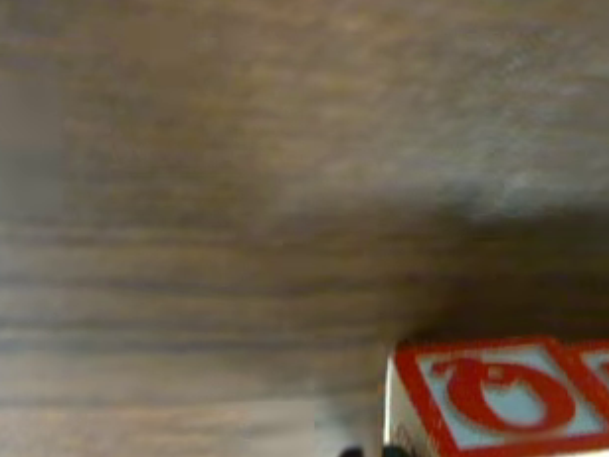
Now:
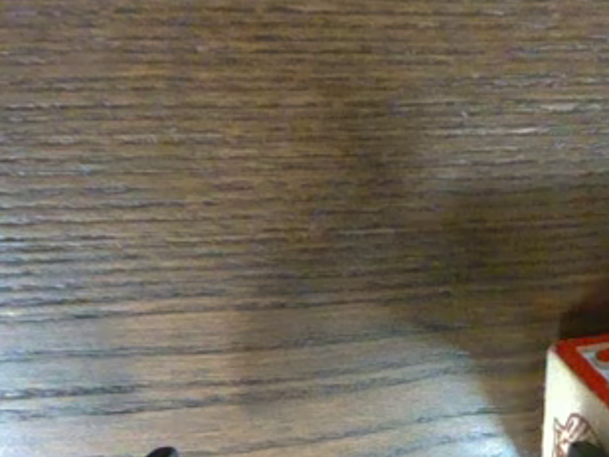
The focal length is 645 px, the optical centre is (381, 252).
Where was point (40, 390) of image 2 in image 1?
[12, 318]
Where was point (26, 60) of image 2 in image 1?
out of view
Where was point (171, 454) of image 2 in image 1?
on the gripper
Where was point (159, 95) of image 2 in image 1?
out of view
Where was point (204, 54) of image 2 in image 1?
out of view
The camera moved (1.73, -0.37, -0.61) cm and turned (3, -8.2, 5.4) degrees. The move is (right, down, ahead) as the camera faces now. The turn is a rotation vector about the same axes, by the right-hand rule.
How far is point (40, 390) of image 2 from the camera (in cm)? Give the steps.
Same point in image 1: (12, 318)
Lens distortion: small
Without the rotation = (12, 318) rotated by (-3, 8.2, -5.4) degrees = (132, 375)
Disparity in x = 132 - 40 = 92 px
Pixels from centre = 132 - 381 = -249 px
Depth = (focal length × move right - pixels from centre × move ahead) / disparity = (645 × 1.73 - (-249) × (-0.61)) / 92 = (1115.85 - 151.89) / 92 = 963.96 / 92 = 10.5 cm
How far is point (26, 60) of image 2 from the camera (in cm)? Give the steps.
Same point in image 1: out of view, so can't triangulate
Estimated depth ≈ 8.8 cm
